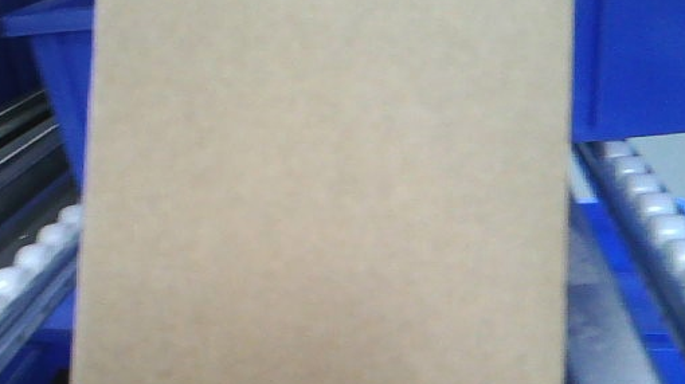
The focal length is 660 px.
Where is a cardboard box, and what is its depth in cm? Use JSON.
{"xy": [321, 265], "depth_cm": 7.9}
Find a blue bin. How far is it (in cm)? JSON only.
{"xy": [645, 36], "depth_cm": 52.7}
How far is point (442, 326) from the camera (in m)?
0.078
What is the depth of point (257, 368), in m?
0.079
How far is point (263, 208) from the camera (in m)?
0.080
